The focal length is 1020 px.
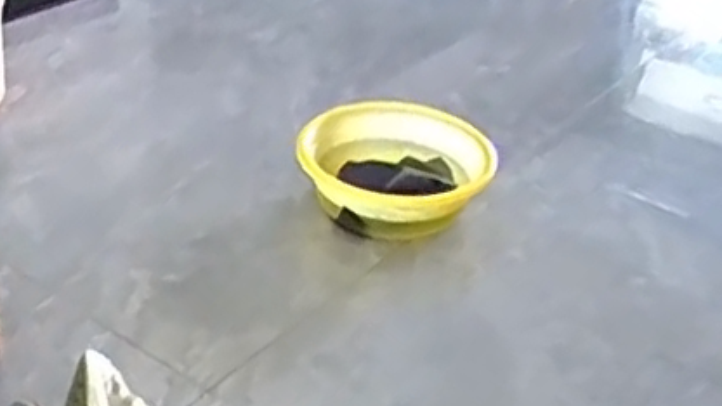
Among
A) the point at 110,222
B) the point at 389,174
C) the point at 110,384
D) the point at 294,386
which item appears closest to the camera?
the point at 110,384

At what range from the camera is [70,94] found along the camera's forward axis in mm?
1597

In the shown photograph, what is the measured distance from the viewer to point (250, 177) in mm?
1642

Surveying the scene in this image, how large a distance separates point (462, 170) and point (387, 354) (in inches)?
15.81

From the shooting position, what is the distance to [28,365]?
3.978ft

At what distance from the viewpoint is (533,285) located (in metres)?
1.41

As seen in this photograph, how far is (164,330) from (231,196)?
1.327 feet

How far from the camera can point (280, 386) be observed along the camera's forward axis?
1216mm

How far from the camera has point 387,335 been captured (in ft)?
4.25

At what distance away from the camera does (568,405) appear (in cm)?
123.1

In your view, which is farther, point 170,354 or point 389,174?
point 389,174

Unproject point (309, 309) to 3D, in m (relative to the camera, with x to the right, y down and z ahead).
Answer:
(-0.069, 0.144, 1.371)

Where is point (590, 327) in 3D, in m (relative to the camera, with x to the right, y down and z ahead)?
(0.304, 0.165, 1.364)

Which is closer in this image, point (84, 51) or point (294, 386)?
point (294, 386)

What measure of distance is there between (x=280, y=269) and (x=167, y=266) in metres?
0.15

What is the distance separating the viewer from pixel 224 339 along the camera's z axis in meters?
1.24

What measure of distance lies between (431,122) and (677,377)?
529 mm

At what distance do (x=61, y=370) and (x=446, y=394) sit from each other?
0.47 metres

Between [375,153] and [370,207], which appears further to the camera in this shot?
[375,153]

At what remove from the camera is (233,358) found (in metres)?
1.24

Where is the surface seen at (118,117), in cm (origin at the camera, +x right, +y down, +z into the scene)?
(-39.0, -13.8, 164.8)

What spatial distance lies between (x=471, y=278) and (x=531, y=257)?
12.8 cm

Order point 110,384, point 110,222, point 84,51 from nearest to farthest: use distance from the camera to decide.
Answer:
point 110,384, point 110,222, point 84,51
